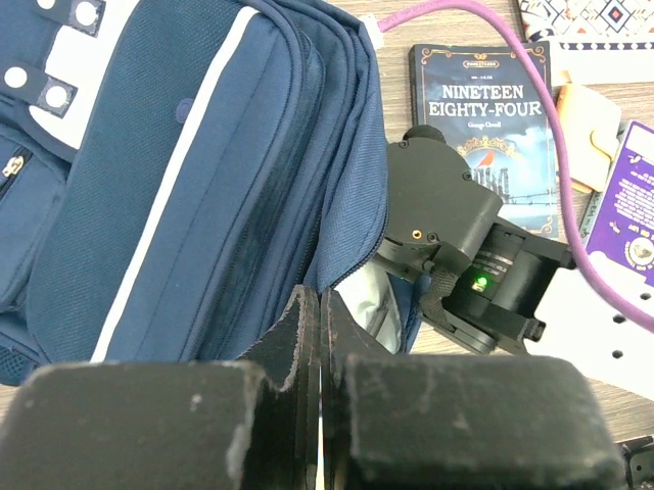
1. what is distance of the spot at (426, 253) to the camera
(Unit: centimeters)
Roughly 20.9cm.
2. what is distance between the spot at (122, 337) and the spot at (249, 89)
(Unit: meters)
Somewhere around 0.132m.
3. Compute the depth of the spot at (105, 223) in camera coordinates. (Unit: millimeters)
207mm from the camera.
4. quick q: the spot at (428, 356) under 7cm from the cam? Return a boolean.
True
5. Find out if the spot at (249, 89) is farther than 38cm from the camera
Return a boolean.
False
